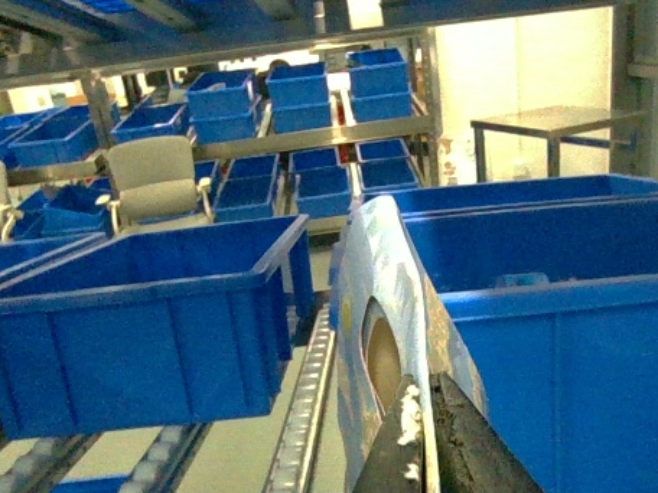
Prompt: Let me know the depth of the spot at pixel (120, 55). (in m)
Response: Measured from the camera, the spot at pixel (120, 55) is 0.956 m away.

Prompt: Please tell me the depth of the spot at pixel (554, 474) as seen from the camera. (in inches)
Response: The spot at pixel (554, 474) appears at a camera distance of 15.0 in.

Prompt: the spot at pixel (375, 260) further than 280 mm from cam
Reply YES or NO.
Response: NO

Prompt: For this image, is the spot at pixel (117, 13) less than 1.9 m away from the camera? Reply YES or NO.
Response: YES

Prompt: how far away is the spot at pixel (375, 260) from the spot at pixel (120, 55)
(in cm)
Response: The vector from the spot at pixel (120, 55) to the spot at pixel (375, 260) has a length of 93.7 cm.

